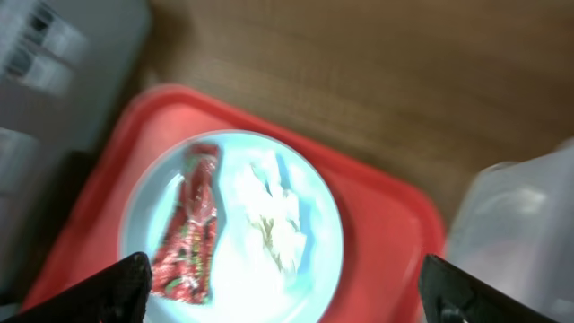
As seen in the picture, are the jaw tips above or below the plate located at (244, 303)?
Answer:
Above
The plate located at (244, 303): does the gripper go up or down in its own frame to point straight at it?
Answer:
Down
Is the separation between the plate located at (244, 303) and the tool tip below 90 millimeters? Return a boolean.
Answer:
False
